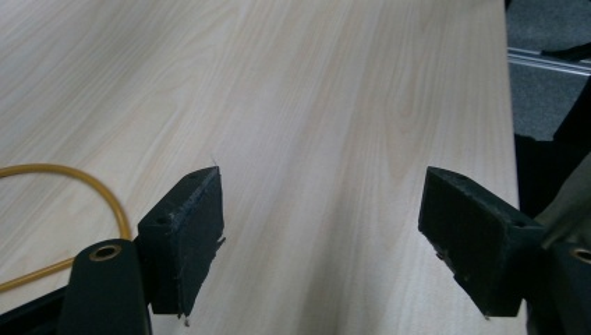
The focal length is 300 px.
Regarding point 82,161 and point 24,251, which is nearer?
point 24,251

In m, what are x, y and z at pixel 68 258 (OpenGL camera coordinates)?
(-0.123, -0.050, -0.163)

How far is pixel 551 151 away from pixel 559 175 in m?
0.033

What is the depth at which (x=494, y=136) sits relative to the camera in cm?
20.2

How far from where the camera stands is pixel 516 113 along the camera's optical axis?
101.8 centimetres

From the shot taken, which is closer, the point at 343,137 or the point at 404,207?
the point at 404,207

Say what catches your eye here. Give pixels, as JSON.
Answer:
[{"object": "yellow wire", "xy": [85, 183]}]

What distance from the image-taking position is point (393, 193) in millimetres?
182

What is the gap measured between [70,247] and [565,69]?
4.998 feet

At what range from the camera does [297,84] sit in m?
0.229

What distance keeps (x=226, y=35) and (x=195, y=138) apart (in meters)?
0.110

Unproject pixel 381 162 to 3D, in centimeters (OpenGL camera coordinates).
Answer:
(5.6, 0.3, -19.3)

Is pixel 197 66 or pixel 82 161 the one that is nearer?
pixel 82 161

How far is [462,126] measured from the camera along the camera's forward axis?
20.7 centimetres

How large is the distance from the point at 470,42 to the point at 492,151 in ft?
0.363

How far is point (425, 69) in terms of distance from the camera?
9.29 inches

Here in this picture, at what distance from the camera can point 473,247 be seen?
0.077 metres

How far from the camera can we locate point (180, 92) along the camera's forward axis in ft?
0.744
